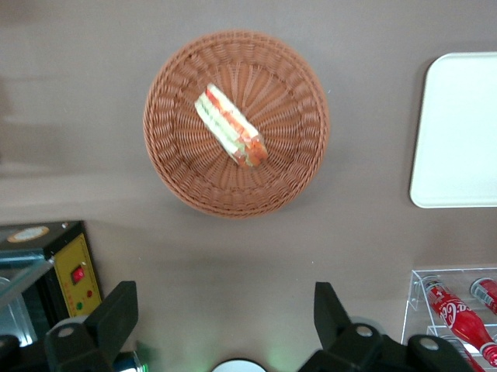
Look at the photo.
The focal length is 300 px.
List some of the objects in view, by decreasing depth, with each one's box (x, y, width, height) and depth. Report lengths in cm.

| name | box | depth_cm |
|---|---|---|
| clear plastic bin | [401, 268, 96, 102] | 63.5 |
| white tray | [410, 52, 87, 156] | 54.2 |
| white round object | [7, 226, 43, 17] | 52.7 |
| round wicker basket | [144, 30, 185, 189] | 49.5 |
| red soda bottle | [422, 276, 75, 91] | 49.2 |
| black and yellow machine | [0, 221, 102, 125] | 47.2 |
| wrapped sandwich | [195, 84, 73, 83] | 40.6 |

